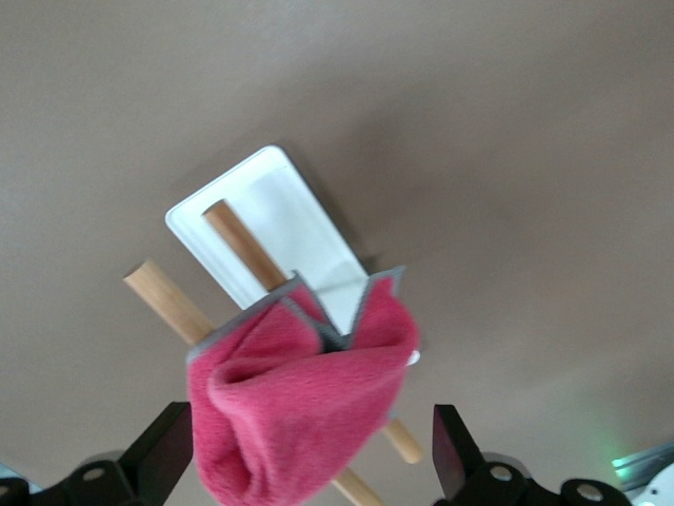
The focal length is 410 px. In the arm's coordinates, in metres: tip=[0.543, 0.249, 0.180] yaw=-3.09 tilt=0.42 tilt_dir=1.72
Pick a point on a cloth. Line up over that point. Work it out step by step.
Cloth: at (299, 406)
Going straight down, the gripper lands at: (315, 316)
Gap right in the picture ≈ -0.008 m
Gap up in the picture ≈ -0.023 m
Picture right, in the arm's axes = (cos(yaw), sin(yaw)) = (cos(-3.09), sin(-3.09)) = (-0.999, -0.052)
Picture up, in the arm's axes = (-sin(yaw), cos(yaw)) = (0.052, -0.999)
Move = gap right × picture right + gap up × picture up = -0.008 × (-0.999, -0.052) + (-0.023) × (0.052, -0.999) = (0.007, 0.023) m
Goal = tip + move = (0.543, 0.249) + (0.007, 0.023) = (0.550, 0.272) m
Length of the move = √(0.007² + 0.023²) = 0.024 m
Lined up already (within 0.02 m)? 0.024 ≥ 0.02, so no
